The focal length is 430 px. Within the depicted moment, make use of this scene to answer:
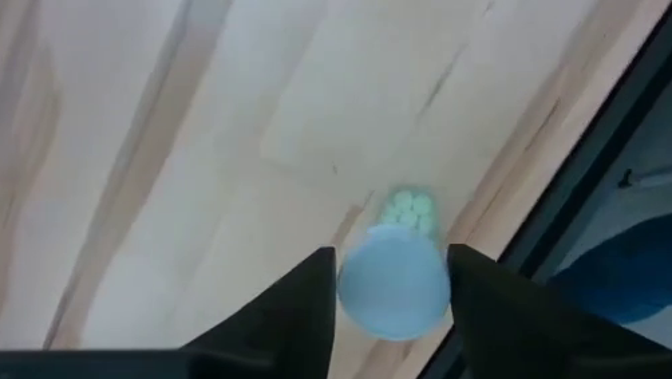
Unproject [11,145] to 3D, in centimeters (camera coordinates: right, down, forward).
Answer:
(-12.1, -1.7, 16.4)

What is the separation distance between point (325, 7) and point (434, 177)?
70 millimetres

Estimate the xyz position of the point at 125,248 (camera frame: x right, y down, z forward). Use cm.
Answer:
(-8.3, 2.3, 17.3)

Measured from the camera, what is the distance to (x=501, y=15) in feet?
0.469

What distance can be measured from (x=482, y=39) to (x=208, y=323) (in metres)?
0.152

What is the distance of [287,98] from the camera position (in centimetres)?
15.4

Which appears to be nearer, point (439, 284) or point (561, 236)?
point (439, 284)

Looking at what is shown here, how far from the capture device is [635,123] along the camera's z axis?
0.149 meters

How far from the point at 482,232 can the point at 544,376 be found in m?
0.106

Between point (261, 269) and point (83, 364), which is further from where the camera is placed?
point (261, 269)

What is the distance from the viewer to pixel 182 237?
17.1 cm

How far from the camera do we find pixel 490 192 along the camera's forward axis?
0.520ft

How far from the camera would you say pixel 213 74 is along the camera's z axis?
154 mm

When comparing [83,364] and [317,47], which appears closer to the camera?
[83,364]

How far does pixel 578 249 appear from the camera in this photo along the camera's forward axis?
0.165 meters

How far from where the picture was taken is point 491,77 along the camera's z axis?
0.148 metres

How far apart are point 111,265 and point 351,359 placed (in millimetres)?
104
